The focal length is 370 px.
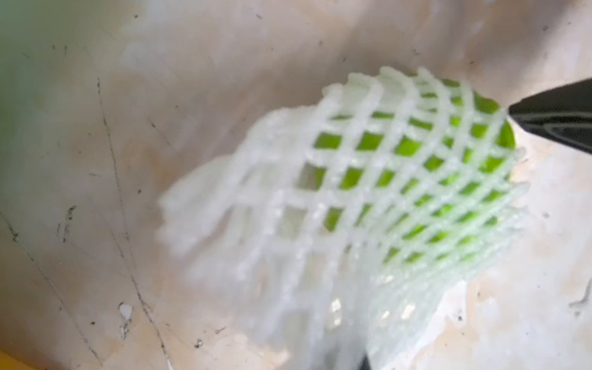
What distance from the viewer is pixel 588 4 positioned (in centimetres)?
15.9

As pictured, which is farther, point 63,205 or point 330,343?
point 63,205

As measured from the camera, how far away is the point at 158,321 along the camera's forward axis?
0.183 metres

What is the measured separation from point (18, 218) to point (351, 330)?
0.539 ft

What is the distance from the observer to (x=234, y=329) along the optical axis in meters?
0.183

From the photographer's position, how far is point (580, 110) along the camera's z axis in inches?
3.98

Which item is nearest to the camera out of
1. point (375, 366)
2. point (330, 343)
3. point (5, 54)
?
point (330, 343)

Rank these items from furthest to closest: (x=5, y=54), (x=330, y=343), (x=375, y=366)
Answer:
1. (x=5, y=54)
2. (x=375, y=366)
3. (x=330, y=343)

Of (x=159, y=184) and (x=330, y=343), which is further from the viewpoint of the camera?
(x=159, y=184)

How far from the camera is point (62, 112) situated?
17.1 centimetres

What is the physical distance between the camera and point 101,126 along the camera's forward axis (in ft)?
0.564

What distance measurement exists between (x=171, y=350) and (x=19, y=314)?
0.068 m

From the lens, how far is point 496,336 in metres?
0.181

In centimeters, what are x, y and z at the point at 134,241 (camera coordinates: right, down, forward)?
(-7.1, 2.3, 17.8)

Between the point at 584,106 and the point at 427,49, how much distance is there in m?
0.077

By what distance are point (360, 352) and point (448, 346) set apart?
0.124 m

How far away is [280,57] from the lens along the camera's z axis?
166mm

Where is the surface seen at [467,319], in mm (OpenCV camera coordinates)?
(84, 61, 180)

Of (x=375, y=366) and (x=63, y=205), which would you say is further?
(x=63, y=205)

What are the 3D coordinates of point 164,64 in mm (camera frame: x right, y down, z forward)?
(-57, -50, 168)

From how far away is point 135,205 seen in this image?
0.176m

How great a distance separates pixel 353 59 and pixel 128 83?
3.97 inches

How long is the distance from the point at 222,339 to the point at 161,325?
2.9 cm
